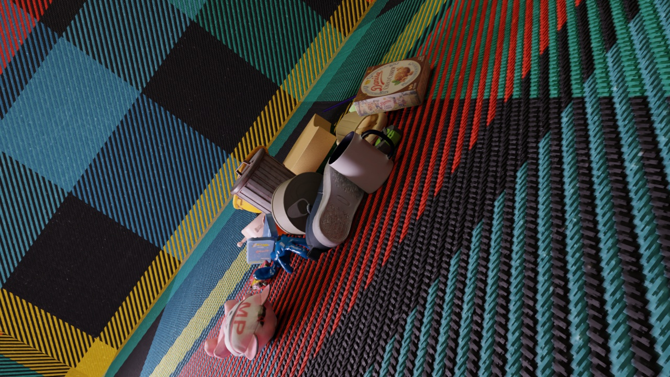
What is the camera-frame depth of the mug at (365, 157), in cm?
90.6
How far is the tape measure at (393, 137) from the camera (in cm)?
97.6
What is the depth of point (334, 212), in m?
0.896
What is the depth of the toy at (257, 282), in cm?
114.3
